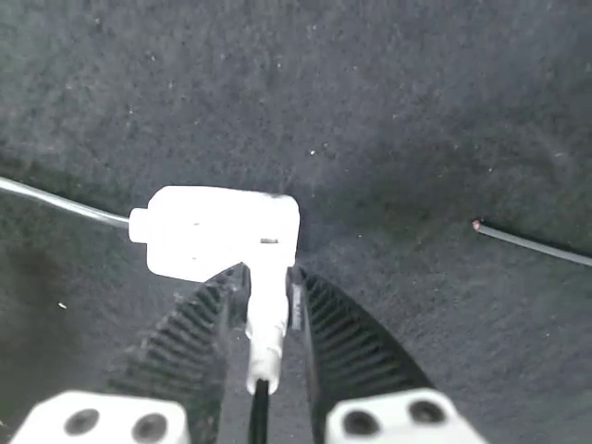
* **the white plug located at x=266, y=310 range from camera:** 12.4cm
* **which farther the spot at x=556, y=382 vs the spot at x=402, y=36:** the spot at x=556, y=382
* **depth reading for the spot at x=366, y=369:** 8.8cm
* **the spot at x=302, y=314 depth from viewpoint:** 11.4cm
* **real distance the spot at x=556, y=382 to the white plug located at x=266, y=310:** 15.5cm
